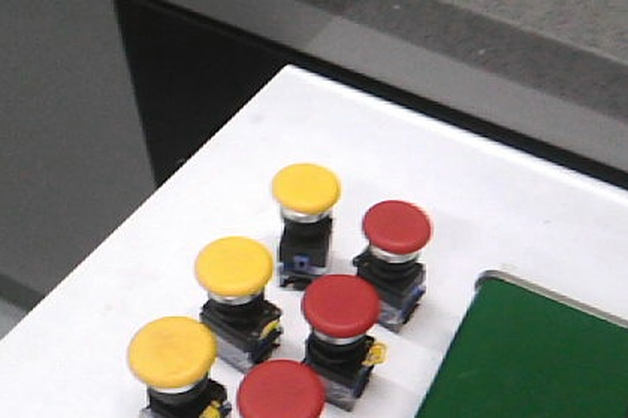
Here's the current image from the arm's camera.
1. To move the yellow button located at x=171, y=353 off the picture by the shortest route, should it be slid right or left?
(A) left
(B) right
(A)
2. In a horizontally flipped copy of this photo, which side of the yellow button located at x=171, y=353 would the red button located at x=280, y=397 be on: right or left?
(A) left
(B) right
(A)
